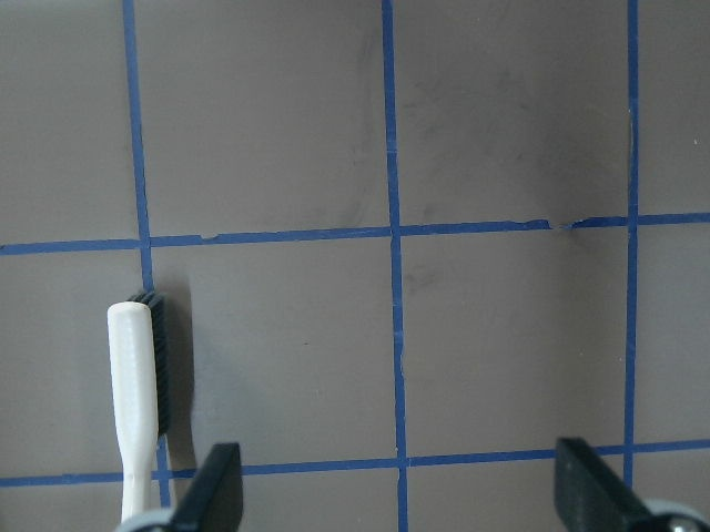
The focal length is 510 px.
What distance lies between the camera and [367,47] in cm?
48.5

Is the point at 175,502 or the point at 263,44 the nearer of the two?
the point at 263,44

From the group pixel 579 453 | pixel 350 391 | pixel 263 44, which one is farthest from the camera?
pixel 350 391

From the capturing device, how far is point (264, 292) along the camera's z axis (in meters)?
0.507

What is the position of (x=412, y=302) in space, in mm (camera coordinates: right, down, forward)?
(51, 40, 512)

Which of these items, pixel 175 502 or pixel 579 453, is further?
pixel 175 502

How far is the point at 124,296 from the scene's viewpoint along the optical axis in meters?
0.504

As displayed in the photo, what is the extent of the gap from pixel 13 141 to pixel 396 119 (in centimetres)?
36.2

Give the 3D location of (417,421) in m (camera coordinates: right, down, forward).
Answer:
(0.058, 0.163, 0.525)

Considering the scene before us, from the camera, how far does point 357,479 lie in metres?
0.530

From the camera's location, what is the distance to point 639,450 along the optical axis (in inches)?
21.07

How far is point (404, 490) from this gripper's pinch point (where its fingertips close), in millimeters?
415

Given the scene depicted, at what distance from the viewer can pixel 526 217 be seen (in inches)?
19.93

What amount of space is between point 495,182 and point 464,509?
340 mm

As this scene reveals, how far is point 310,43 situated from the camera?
483 mm

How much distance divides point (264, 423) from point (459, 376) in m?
0.204

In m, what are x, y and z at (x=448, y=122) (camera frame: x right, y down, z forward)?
(0.084, -0.135, 0.494)

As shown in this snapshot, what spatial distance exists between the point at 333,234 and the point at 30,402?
1.146 feet

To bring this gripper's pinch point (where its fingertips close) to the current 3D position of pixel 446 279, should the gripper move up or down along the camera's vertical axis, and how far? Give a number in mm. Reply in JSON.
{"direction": "up", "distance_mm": 43}

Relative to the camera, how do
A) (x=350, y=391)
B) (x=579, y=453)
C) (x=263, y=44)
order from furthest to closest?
1. (x=350, y=391)
2. (x=263, y=44)
3. (x=579, y=453)

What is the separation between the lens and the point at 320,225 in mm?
502

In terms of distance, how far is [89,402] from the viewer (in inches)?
20.26

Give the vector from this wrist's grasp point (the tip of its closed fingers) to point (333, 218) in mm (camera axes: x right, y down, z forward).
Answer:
(-38, -103, 342)

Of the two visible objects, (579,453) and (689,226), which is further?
(689,226)

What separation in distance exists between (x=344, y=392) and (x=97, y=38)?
413 millimetres

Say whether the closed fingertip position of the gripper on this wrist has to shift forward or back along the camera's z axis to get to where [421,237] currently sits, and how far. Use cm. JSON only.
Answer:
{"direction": "forward", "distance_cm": 34.6}

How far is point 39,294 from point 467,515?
48.9 cm
